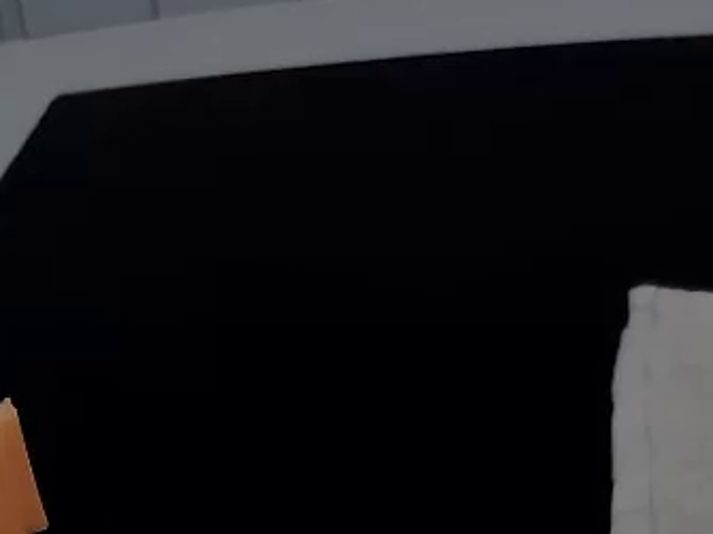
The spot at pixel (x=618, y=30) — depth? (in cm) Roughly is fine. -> The depth is 93 cm.
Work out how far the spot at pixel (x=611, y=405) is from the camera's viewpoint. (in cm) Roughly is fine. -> 46 cm or so.
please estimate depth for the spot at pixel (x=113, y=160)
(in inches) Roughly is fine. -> Roughly 30 in from the viewpoint.
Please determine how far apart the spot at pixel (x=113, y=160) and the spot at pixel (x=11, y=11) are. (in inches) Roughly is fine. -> Around 125 in, point to point.
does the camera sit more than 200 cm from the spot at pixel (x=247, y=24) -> nope
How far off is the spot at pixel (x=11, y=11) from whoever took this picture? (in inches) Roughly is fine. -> It's 145 in away.
